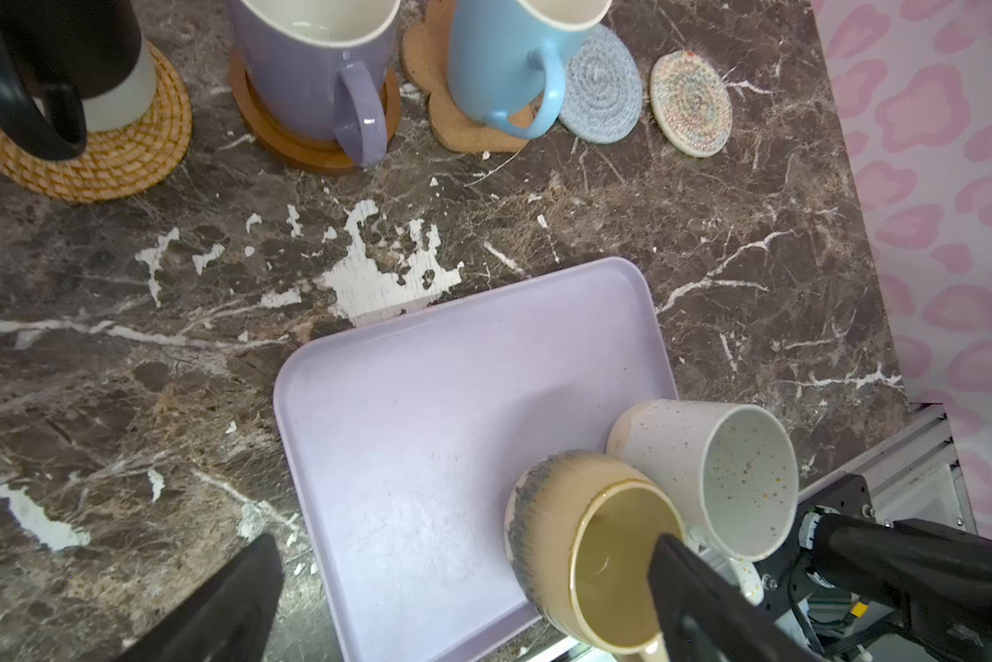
Q1. State whether the grey-blue coaster @ (602, 97) appears left or right of the gripper.
A1. Right

Q2. State whether the light blue mug @ (516, 40) appears left or right of the gripper.
A2. Right

Q3. How far am I from the tan paw-shaped coaster @ (462, 135), measured at the fingertips in mm?
A3. About 283 millimetres

Q4. From the gripper's perspective, how far above or below its aim is the light blue mug @ (516, 40) in mm?
A4. 132 millimetres up

Q5. how far in front of the tool tip is the grey-blue coaster @ (602, 97), along the approach
Give it in mm.
A5. About 338 millimetres

